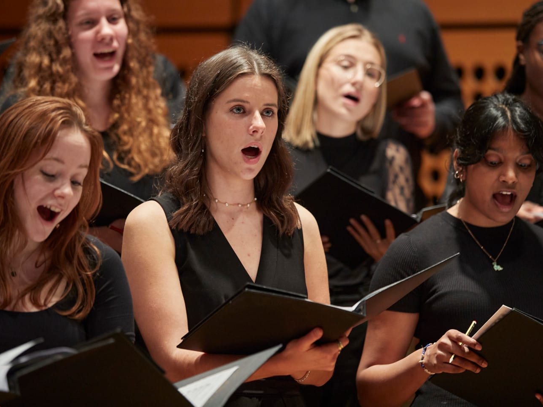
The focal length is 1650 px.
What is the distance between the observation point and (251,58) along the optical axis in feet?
13.4

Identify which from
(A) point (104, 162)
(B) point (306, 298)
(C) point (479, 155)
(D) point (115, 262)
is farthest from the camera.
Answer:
(A) point (104, 162)

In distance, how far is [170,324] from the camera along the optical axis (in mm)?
3671

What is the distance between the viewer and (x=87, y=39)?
5420 mm

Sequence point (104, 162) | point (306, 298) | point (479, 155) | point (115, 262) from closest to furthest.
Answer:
point (306, 298) < point (115, 262) < point (479, 155) < point (104, 162)

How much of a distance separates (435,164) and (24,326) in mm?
4742

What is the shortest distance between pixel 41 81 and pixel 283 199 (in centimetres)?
146

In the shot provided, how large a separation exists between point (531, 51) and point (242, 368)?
314 centimetres

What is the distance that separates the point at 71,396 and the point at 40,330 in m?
0.52

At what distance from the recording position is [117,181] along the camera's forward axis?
5.21 metres

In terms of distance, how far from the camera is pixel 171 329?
3665mm

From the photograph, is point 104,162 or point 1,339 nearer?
point 1,339

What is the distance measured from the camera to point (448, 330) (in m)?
3.91

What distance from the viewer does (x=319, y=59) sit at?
599 centimetres

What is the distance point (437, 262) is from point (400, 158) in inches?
67.3

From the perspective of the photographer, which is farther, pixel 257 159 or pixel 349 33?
pixel 349 33

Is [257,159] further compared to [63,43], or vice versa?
[63,43]

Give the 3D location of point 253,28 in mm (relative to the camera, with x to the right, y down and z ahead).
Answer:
(-74, -707, 6672)

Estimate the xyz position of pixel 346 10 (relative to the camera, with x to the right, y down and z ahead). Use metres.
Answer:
(0.31, -0.78, 6.72)

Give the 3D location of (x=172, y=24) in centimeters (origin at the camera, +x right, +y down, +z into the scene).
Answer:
(-49, -88, 817)

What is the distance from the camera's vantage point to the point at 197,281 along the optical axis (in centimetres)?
384

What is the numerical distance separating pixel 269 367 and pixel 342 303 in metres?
1.90

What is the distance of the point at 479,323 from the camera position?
4.16 meters
